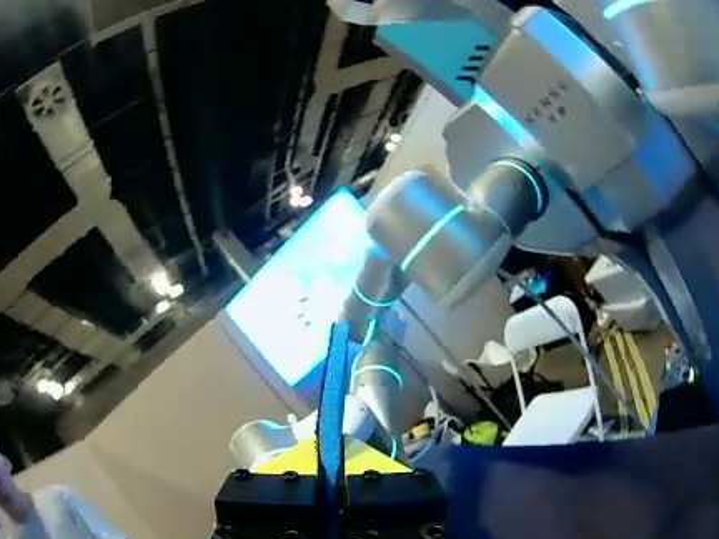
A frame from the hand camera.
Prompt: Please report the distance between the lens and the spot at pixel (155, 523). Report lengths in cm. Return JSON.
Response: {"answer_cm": 169.4}

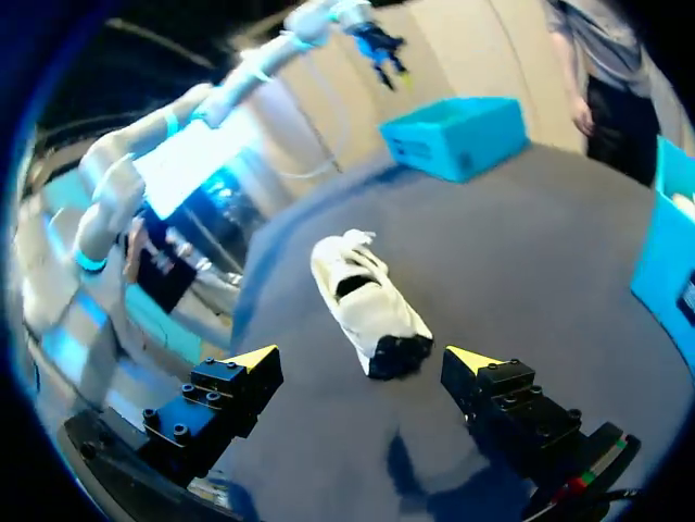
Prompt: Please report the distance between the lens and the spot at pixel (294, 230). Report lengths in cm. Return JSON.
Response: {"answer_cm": 72.9}

